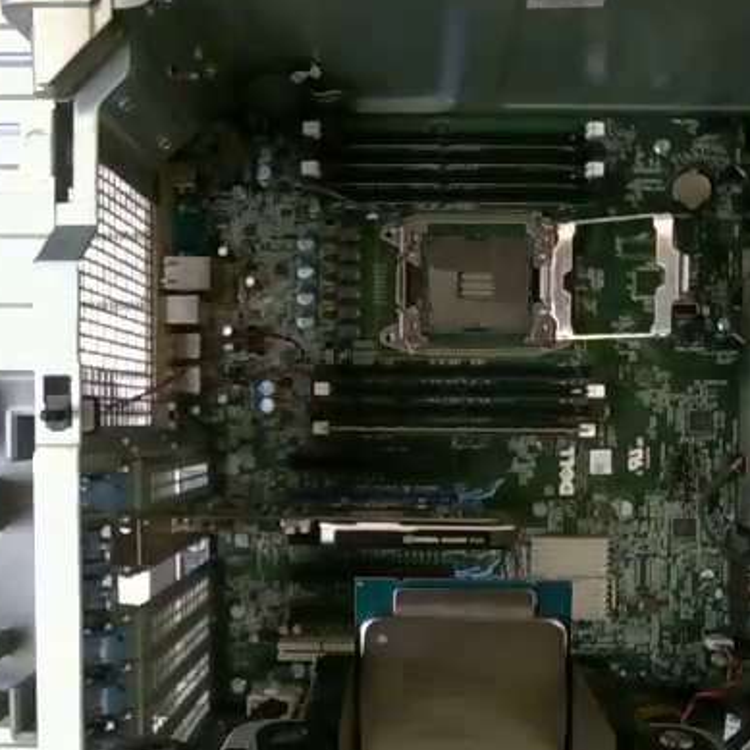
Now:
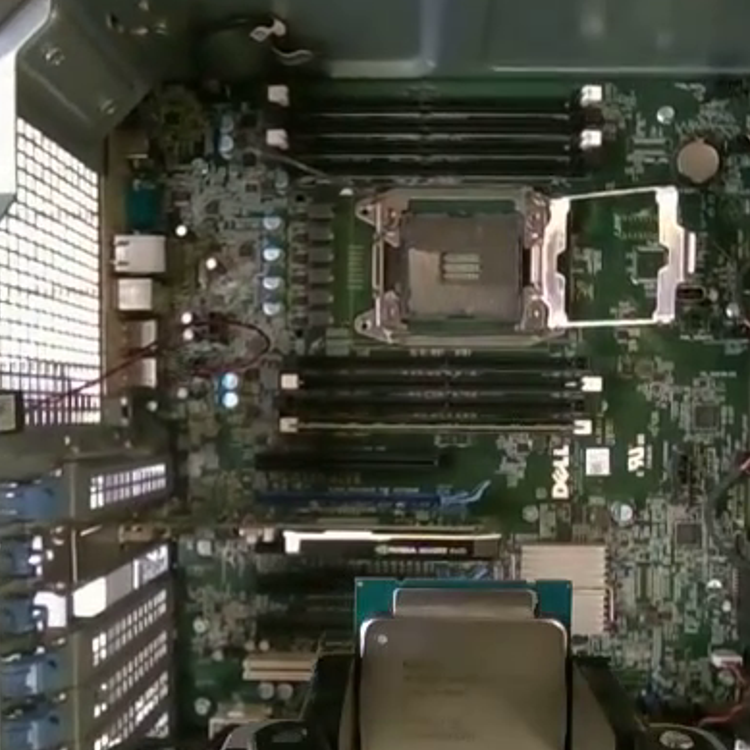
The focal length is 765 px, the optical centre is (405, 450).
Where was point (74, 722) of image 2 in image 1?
[138, 690]
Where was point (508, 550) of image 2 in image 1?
[519, 542]
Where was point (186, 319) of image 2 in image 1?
[226, 331]
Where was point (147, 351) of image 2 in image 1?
[193, 361]
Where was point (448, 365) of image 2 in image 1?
[464, 374]
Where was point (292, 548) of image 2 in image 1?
[327, 538]
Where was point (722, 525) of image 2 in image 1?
[714, 520]
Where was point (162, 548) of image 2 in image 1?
[203, 540]
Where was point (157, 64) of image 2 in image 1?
[206, 105]
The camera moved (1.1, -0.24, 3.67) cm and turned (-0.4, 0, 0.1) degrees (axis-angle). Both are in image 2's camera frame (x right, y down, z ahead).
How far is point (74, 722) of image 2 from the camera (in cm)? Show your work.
Same point in image 1: (138, 690)
Lens distortion: small
Without the rotation = (138, 690) rotated by (0.4, 0, -0.1) degrees = (139, 685)
Parallax in x = 139 - 74 = 65 px
Pixels from centre = 139 - 405 = -266 px
Depth = (focal length · move right - pixels from centre · move ahead) / parallax = (765 · 1.1 - (-266) · 3.67) / 65 = (841.5 - (-976.22)) / 65 = 1817.72 / 65 = 28.0 cm
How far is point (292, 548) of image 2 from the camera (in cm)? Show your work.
Same point in image 1: (327, 538)
Lens distortion: small
Without the rotation = (327, 538) rotated by (0.4, 0, -0.1) degrees = (327, 533)
Parallax in x = 327 - 292 = 35 px
Pixels from centre = 327 - 405 = -78 px
Depth = (focal length · move right - pixels from centre · move ahead) / parallax = (765 · 1.1 - (-78) · 3.67) / 35 = (841.5 - (-286.26)) / 35 = 1127.76 / 35 = 32.2 cm
